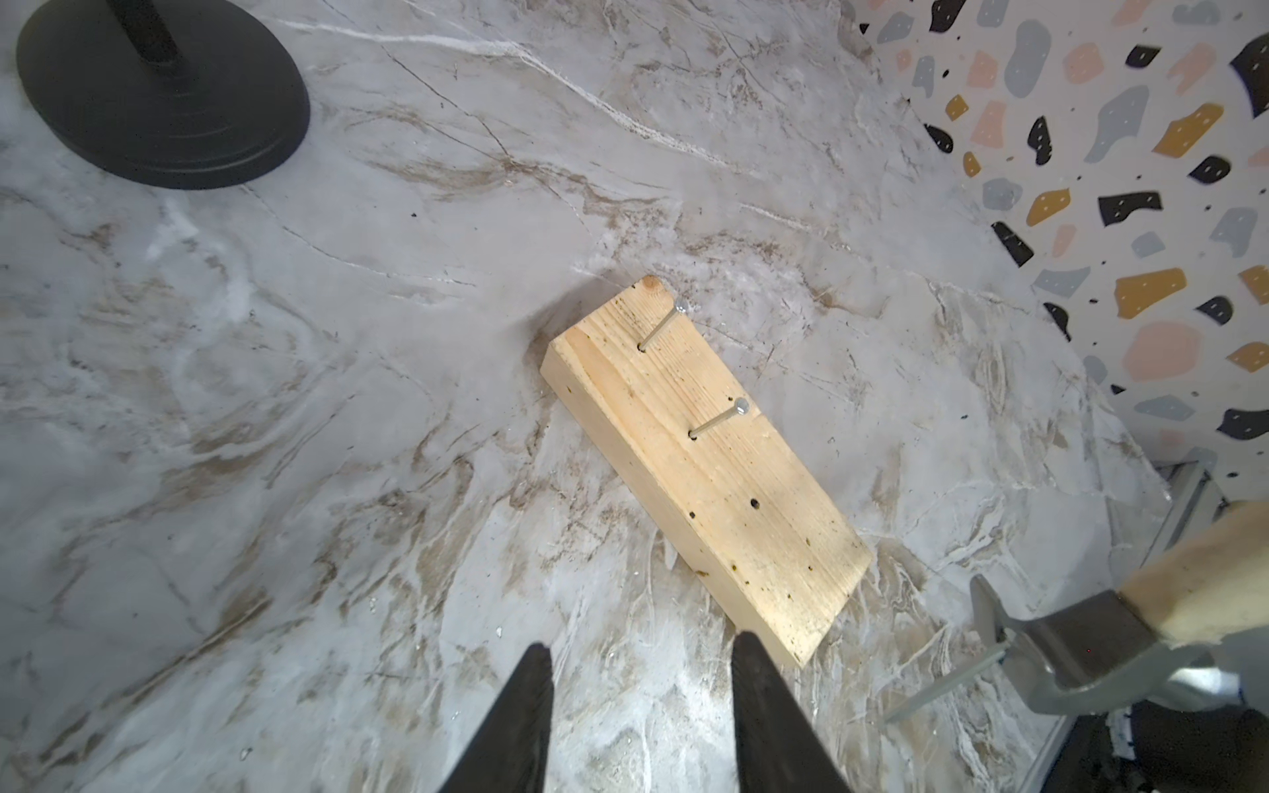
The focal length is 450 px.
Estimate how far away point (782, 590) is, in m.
0.227
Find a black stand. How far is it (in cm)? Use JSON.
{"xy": [174, 97], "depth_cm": 21.8}
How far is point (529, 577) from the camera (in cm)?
22.6
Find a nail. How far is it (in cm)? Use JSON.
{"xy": [694, 433], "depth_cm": 23.2}
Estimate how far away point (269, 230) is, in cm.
23.1
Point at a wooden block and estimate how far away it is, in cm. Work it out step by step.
Position in the image: (751, 521)
Edge pixels: (591, 314), (830, 624)
Apparent span = √((830 − 591)² + (624 − 314)²) = 391 px
Real span ≈ 19.6 cm
Distance from the camera = focal length × real span ÷ apparent span = 450 × 19.6 ÷ 391 = 22.6 cm
